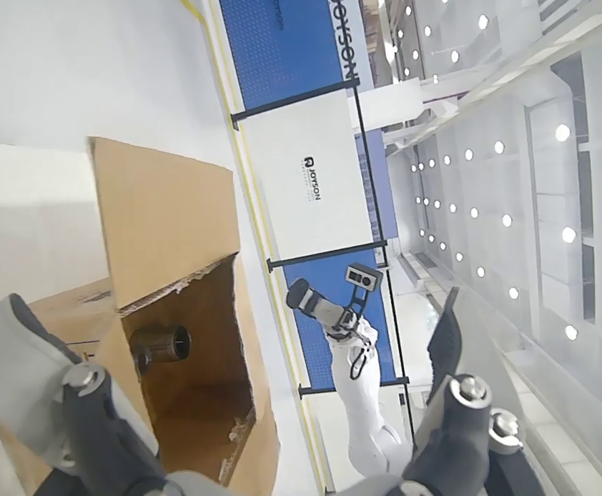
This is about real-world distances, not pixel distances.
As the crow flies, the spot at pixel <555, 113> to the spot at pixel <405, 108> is 2.20m.
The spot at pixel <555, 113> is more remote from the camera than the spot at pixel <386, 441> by 4.51m.
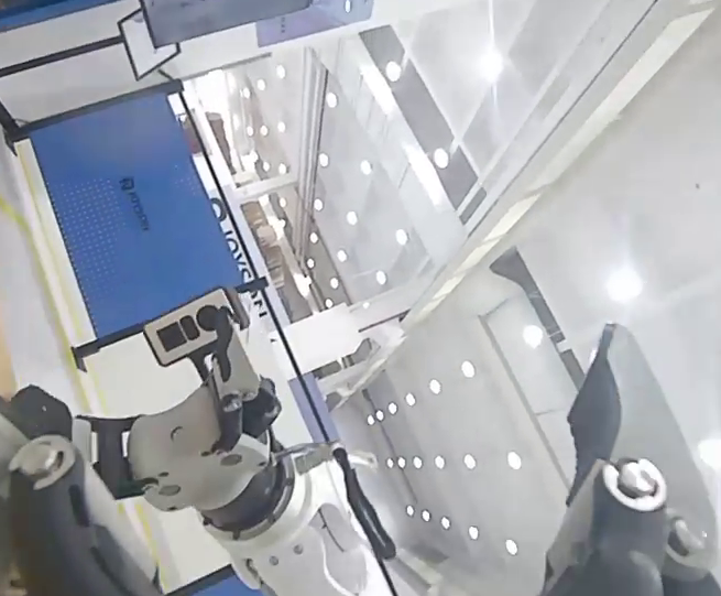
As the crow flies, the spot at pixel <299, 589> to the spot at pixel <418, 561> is 7.35m.
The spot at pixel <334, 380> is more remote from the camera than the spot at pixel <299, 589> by 6.79m.
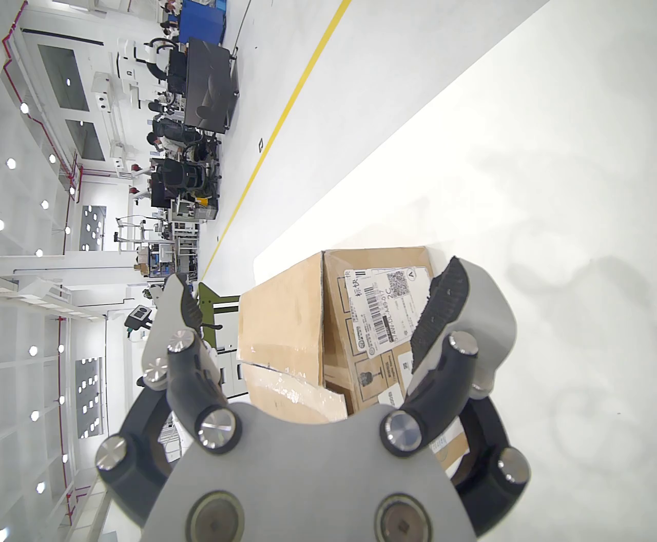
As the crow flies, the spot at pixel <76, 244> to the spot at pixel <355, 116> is 7.36m.
